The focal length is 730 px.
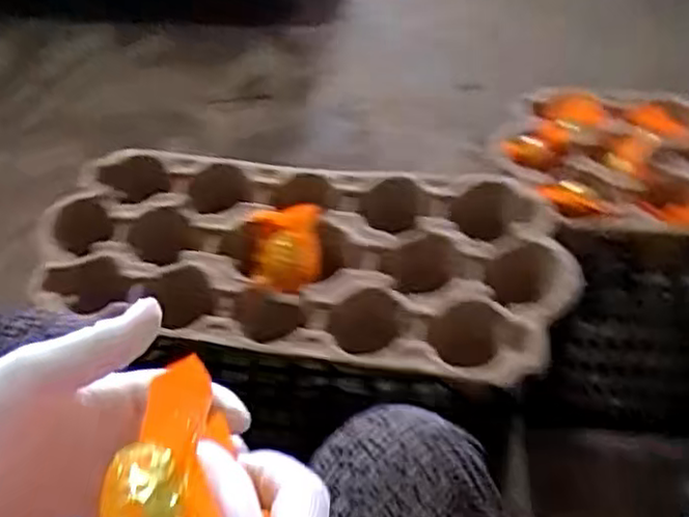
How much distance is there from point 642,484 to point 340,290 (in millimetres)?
525

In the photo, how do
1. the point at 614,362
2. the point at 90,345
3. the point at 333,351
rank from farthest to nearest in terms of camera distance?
the point at 614,362 > the point at 333,351 > the point at 90,345

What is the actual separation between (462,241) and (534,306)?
9.5cm

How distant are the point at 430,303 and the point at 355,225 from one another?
0.368 feet

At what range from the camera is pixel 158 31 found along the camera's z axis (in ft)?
5.45

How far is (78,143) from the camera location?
158.3cm

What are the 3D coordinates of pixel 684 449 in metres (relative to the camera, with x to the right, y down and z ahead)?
(0.417, 0.234, 0.890)

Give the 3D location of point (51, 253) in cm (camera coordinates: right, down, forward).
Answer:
(-29.6, -0.5, 73.4)

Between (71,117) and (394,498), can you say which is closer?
(394,498)

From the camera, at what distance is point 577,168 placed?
0.75 meters

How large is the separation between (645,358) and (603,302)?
0.11m

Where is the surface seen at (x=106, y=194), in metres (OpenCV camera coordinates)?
(-0.248, -0.066, 0.758)

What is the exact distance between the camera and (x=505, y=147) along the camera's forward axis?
79.1 cm

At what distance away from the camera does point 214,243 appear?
74.0 cm

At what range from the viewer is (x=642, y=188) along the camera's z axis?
2.411 ft

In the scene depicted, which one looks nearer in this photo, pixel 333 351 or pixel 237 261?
pixel 333 351

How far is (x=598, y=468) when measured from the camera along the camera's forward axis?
36.25 inches

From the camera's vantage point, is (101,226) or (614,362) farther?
(614,362)

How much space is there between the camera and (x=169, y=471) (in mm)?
278

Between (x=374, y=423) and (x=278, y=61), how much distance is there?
4.283ft

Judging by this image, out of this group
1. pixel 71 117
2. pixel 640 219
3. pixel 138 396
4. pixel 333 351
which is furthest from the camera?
pixel 71 117

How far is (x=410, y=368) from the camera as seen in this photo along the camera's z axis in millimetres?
623

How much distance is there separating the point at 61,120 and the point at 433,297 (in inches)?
48.33
